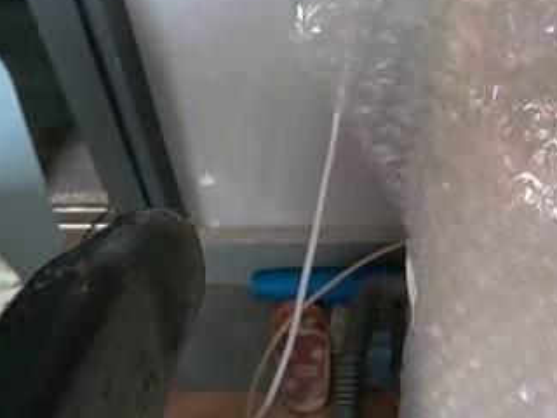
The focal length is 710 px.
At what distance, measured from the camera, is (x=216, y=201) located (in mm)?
979

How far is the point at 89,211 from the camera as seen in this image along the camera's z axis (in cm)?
108.6

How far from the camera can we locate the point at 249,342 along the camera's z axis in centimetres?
97.9

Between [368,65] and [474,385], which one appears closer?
[368,65]

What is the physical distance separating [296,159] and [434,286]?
2.187ft

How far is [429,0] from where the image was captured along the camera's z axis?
177 mm

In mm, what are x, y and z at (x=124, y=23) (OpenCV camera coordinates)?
(-166, -203, 804)

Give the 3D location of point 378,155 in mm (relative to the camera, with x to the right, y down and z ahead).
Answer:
(36, -19, 253)

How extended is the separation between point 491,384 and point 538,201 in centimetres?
9.4

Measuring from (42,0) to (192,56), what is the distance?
6.62 inches

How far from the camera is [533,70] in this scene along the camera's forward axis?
0.172 meters

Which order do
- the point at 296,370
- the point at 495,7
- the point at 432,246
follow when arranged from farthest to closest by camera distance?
1. the point at 296,370
2. the point at 432,246
3. the point at 495,7

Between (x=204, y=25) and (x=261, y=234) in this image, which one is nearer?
(x=204, y=25)

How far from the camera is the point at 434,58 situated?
0.189 metres

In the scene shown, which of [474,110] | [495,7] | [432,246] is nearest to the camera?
[495,7]

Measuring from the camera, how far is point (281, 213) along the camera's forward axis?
980 millimetres

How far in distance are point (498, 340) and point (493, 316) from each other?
11 mm

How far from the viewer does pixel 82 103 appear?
2.752ft

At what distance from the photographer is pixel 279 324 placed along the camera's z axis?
0.975m

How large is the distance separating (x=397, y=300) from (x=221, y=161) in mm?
295

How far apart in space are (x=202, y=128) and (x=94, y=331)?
0.845 meters

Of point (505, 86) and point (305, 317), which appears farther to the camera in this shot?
point (305, 317)

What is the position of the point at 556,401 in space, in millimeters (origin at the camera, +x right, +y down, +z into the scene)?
(96, 67, 234)
